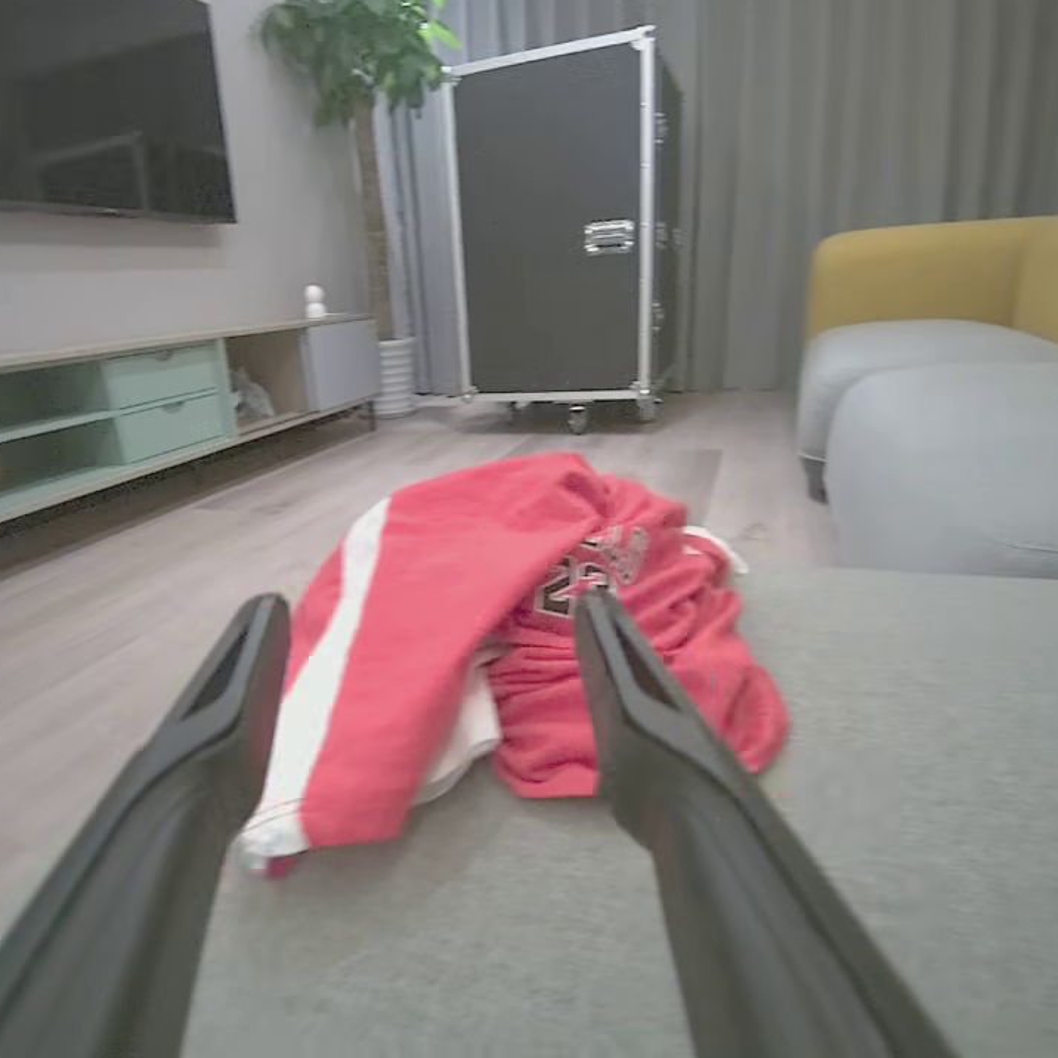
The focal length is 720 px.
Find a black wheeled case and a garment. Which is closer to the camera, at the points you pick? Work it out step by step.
Black wheeled case: at (560, 229), depth ~ 255.1 cm
Garment: at (457, 616), depth ~ 30.2 cm
Depths: 30.2 < 255.1
Closer to the camera: garment
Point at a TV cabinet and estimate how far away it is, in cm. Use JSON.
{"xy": [74, 423], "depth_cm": 188.0}
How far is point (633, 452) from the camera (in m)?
2.440
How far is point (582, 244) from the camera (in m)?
2.540
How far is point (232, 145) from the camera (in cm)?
273.9
